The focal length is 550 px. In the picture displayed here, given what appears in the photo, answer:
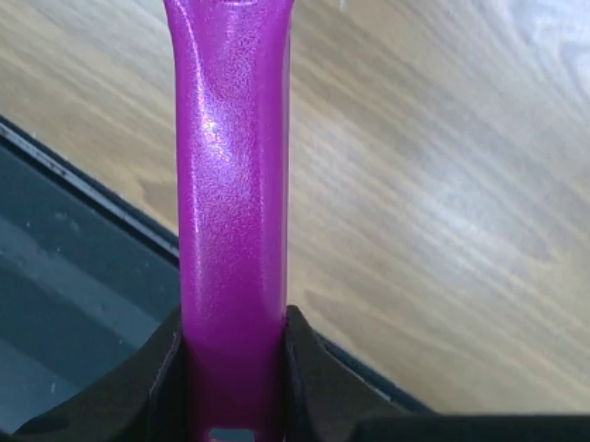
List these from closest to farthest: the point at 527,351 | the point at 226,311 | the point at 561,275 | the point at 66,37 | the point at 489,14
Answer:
the point at 226,311 → the point at 489,14 → the point at 66,37 → the point at 561,275 → the point at 527,351

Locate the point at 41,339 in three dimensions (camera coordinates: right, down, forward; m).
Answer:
(-0.164, 0.077, 0.345)

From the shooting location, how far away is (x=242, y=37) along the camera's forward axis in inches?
3.99

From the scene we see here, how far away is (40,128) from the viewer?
11.24 inches

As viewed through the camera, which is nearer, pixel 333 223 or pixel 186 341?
pixel 186 341

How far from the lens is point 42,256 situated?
32.0 centimetres

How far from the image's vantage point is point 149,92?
0.889ft

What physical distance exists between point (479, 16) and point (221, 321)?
191 mm

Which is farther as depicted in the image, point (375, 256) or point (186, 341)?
point (375, 256)

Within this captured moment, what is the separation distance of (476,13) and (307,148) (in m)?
0.094

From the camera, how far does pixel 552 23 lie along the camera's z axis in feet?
0.787

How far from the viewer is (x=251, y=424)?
4.69 inches

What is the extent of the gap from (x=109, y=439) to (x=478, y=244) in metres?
0.251

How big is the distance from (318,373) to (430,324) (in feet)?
0.740

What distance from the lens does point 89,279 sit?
32.2cm

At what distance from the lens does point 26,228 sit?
0.313m

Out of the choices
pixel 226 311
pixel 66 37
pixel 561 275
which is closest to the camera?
pixel 226 311

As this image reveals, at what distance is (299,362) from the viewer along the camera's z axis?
0.338 ft

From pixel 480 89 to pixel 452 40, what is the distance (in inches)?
1.01

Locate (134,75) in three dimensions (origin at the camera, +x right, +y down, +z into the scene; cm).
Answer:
(-7.9, -7.1, 26.8)

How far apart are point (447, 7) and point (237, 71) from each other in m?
0.170

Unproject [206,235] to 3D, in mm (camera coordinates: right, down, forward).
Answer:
(-18, 3, 111)
